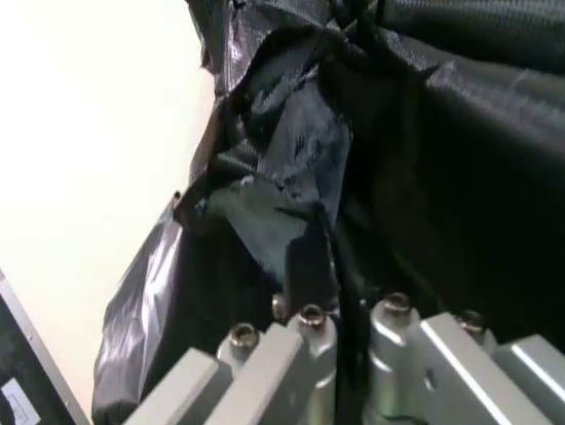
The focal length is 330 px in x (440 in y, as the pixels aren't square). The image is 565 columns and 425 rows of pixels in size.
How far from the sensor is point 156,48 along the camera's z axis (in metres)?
0.223

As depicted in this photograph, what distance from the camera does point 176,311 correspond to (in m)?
0.146

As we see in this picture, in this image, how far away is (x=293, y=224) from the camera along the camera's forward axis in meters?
0.129

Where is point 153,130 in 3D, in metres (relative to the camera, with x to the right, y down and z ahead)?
(-0.095, -0.046, 0.250)

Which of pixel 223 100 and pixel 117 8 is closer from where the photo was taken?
pixel 223 100

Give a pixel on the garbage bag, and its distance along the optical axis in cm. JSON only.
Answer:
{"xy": [265, 170], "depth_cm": 13.1}

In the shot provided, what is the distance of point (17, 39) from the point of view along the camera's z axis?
0.314 metres

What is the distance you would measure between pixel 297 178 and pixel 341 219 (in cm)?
2.1

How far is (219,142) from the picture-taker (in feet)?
0.444

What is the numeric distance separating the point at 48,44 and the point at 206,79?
0.589 feet

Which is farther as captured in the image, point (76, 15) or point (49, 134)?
point (49, 134)

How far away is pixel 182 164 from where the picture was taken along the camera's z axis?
24.4 cm

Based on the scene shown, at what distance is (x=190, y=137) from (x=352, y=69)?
0.430 feet

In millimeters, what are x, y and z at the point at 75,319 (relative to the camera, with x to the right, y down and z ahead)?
(-286, 111, 462)

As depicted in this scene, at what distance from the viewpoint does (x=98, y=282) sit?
0.384 m

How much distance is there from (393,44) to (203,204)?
0.092 meters

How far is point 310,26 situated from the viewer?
0.128 metres

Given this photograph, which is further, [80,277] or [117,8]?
[80,277]
